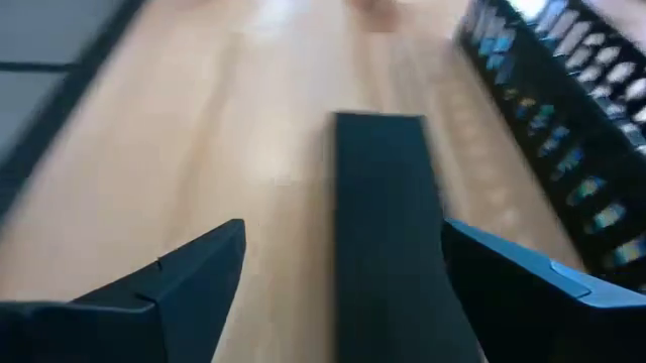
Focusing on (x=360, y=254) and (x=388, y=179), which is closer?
(x=360, y=254)

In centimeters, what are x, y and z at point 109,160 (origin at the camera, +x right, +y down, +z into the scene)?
(-9.8, -1.0, 14.9)

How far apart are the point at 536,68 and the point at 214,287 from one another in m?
0.182

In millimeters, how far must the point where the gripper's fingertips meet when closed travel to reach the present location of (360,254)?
23

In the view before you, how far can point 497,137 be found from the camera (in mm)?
180

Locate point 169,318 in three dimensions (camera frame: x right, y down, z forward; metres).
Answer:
(-0.029, 0.026, 0.061)

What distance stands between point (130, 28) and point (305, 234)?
0.192 metres

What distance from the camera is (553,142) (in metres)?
0.156

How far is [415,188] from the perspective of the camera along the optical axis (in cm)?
15.2

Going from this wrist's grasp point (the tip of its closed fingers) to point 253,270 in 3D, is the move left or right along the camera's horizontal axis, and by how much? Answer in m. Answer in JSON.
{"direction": "left", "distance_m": 0.036}

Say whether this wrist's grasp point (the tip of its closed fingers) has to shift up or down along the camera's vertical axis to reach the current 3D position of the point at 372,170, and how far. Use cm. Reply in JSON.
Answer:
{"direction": "up", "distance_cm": 2.4}

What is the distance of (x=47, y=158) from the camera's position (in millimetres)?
148

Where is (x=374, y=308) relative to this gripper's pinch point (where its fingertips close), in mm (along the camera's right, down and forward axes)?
(8, 27, 8)

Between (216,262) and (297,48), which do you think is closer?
(216,262)

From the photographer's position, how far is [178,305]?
2.52 inches

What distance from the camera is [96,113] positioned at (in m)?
0.167

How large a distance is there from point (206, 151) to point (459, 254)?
11.9 cm

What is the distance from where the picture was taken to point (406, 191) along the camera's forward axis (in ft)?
0.495

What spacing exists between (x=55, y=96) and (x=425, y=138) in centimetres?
19.9

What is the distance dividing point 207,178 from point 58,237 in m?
0.059

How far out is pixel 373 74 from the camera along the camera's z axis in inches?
8.12

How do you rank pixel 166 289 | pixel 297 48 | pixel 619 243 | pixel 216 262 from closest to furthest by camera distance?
pixel 166 289, pixel 216 262, pixel 619 243, pixel 297 48

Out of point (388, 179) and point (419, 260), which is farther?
point (388, 179)

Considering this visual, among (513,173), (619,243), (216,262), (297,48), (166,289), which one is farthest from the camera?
(297,48)

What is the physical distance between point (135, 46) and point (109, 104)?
55 millimetres

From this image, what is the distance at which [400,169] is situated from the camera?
0.519 ft

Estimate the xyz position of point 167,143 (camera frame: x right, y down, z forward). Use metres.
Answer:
(-0.075, -0.019, 0.158)
